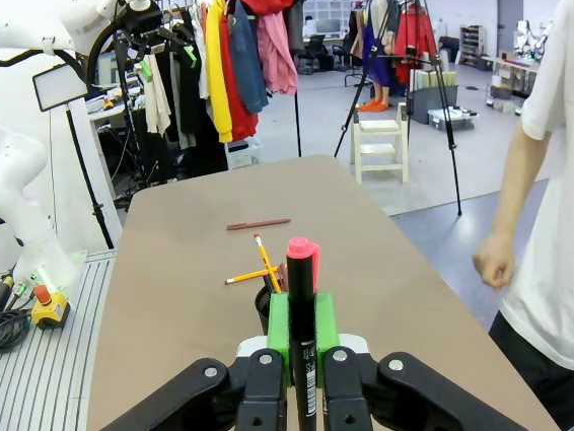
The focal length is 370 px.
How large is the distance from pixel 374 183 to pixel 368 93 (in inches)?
109.71

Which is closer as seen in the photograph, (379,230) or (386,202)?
(379,230)

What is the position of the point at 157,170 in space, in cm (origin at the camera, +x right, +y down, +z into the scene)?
(-113.2, -38.9, 308.0)

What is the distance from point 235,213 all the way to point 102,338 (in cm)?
42.4

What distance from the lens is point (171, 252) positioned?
0.753 m

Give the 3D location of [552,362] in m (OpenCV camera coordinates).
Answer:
(0.505, 0.282, 0.534)

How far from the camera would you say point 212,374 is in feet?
0.324

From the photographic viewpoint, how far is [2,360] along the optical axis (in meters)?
0.651

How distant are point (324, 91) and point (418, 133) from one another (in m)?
2.199

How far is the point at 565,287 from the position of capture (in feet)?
1.602

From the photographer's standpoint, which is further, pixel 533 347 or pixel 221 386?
pixel 533 347

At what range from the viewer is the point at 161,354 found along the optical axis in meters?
0.522

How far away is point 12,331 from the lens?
2.335ft

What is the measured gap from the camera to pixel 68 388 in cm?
60.2

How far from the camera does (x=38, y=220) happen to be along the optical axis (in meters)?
0.784

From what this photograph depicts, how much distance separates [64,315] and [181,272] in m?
0.384

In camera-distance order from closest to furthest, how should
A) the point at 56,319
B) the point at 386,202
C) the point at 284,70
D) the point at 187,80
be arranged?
1. the point at 56,319
2. the point at 187,80
3. the point at 284,70
4. the point at 386,202

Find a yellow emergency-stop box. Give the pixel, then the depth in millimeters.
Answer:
[47,310], 731 millimeters
